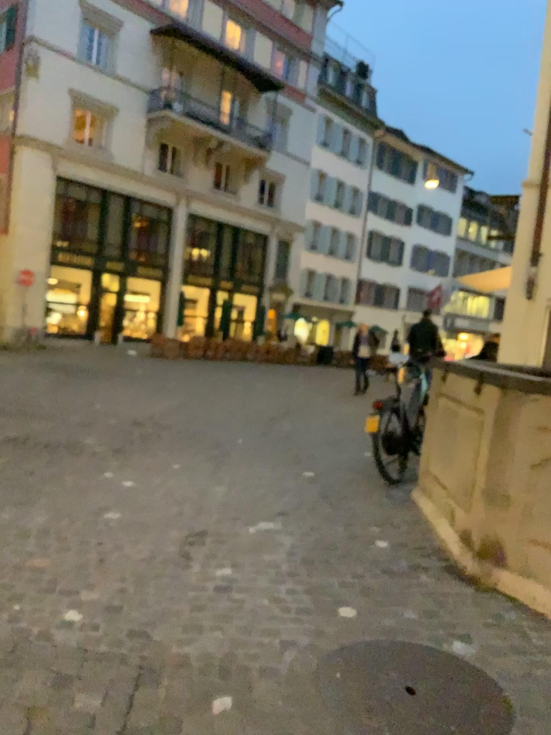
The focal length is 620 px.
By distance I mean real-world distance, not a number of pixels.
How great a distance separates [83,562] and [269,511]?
1.43 m

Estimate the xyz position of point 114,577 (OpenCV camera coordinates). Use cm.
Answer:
(-78, 106, 301)

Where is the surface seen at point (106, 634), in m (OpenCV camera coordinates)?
(-0.68, 1.11, 2.50)

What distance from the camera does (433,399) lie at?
14.4 feet

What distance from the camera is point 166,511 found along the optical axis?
4031 mm

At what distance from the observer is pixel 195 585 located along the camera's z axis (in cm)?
300

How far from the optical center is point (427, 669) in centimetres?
242

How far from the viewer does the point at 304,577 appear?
3.18 meters

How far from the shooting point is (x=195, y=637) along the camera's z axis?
2.54 m

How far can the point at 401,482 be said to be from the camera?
493cm

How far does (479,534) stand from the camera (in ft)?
11.1

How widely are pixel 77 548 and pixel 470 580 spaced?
6.83ft

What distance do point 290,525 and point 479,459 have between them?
1.26m

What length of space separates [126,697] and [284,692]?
55 centimetres

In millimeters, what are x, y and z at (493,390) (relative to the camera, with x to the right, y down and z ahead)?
(1186, 168, 3344)

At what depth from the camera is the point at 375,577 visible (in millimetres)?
3232
